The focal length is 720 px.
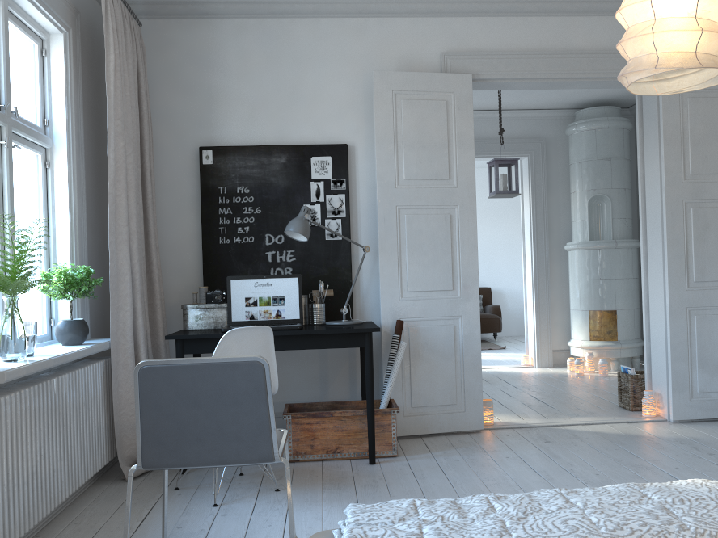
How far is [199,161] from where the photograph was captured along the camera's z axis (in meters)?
4.66

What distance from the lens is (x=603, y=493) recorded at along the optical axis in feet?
4.43

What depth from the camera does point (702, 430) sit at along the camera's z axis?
4499mm

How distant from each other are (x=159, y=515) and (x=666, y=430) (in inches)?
123

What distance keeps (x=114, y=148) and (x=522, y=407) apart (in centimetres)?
350

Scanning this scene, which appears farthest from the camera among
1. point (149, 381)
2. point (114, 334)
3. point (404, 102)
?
point (404, 102)

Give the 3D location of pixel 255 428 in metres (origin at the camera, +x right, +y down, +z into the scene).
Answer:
(-0.33, 0.52, 2.32)

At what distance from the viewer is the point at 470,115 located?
4683 millimetres

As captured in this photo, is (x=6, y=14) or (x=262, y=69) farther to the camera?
(x=262, y=69)

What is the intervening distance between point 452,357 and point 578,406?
4.67 ft

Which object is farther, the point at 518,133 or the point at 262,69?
the point at 518,133

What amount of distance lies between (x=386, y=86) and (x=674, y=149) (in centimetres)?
197

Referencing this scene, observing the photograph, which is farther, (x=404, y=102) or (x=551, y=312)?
(x=551, y=312)

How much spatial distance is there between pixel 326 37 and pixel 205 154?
3.61ft

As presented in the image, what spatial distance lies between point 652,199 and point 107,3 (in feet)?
12.0

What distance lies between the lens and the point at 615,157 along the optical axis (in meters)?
7.32

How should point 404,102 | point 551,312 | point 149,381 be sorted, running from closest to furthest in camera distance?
point 149,381
point 404,102
point 551,312

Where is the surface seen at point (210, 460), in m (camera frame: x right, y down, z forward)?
(-0.48, 0.63, 2.34)

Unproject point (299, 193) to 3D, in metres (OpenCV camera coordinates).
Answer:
(-0.38, -0.49, 4.63)

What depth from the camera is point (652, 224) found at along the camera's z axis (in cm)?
494

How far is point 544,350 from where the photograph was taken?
7777mm

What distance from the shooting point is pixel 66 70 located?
12.4 ft

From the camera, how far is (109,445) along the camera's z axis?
3808mm
